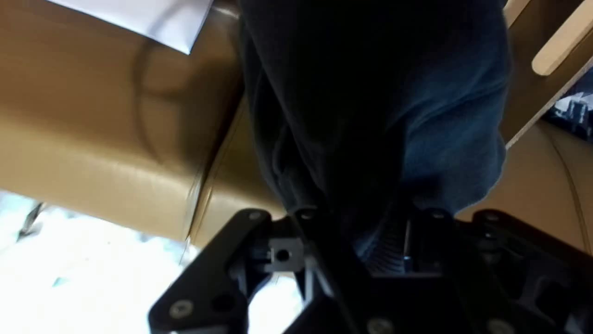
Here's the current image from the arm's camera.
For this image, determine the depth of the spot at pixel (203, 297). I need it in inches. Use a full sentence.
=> The spot at pixel (203, 297) is at a depth of 3.4 inches.
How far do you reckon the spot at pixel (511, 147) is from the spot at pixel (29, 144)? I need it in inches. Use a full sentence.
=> The distance from the spot at pixel (511, 147) to the spot at pixel (29, 144) is 28.5 inches.
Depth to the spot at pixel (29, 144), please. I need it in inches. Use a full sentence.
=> The camera depth at the spot at pixel (29, 144) is 15.5 inches.
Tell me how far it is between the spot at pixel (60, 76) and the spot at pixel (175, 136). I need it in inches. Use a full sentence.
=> Going straight from the spot at pixel (60, 76) to the spot at pixel (175, 136) covers 6.0 inches.
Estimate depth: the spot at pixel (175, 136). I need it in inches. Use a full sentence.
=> The distance from the camera to the spot at pixel (175, 136) is 16.3 inches.
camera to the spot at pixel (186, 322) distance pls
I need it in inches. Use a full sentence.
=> The camera sees the spot at pixel (186, 322) at a depth of 3.1 inches.
